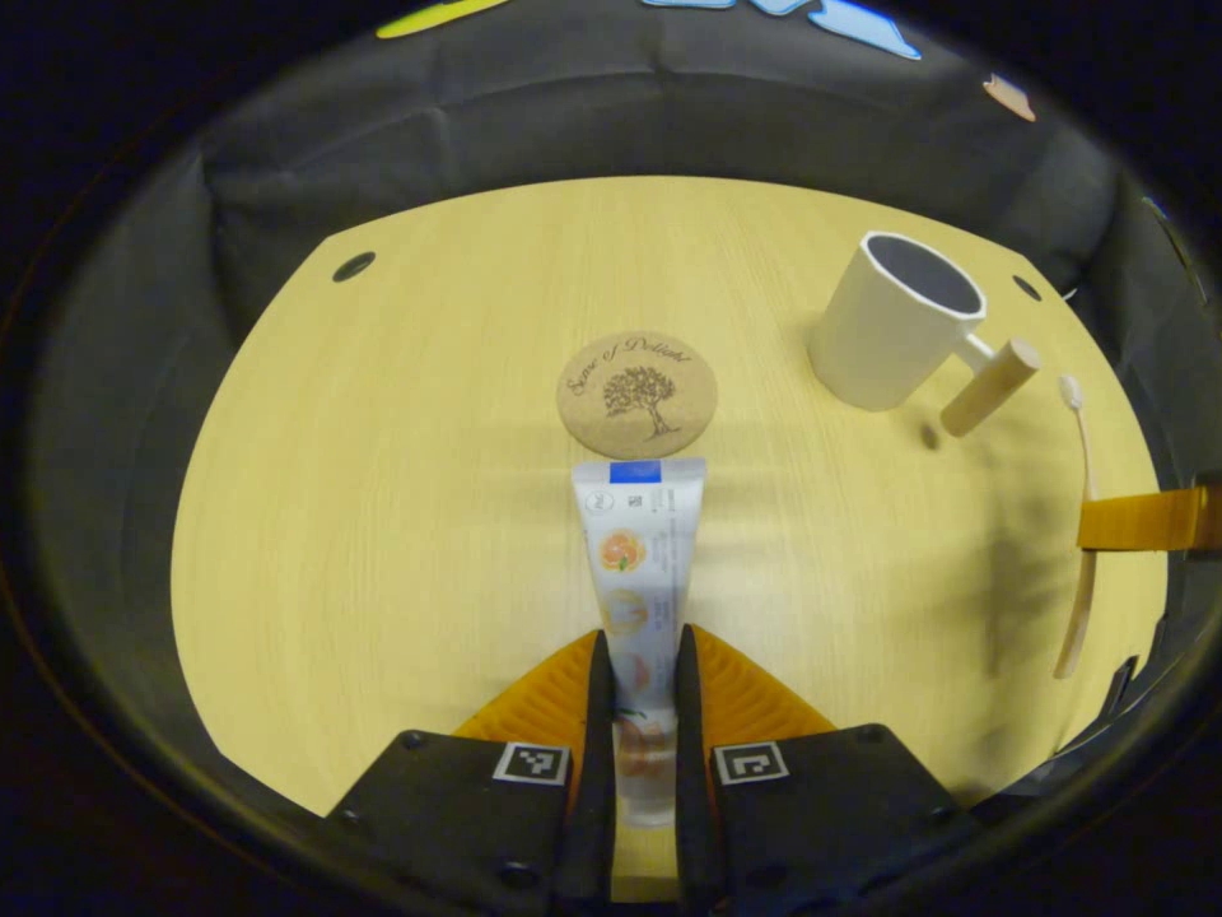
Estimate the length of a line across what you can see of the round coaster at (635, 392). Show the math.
Physical size ≈ 11.2 cm
Edges: (556, 395), (716, 395)
Size in pixels = 716 - 556 = 160 px
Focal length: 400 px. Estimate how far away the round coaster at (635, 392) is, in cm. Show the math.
Distance from the camera = focal length * physical size / size in pixels = 400 * 11.2 / 160 = 28.0 cm
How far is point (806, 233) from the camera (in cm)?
37.6
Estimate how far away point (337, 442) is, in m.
0.267
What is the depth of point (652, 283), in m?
0.333
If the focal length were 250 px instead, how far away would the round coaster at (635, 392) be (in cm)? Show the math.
Distance from the camera = focal length * physical size / size in pixels = 250 * 11.2 / 160 = 17.5 cm
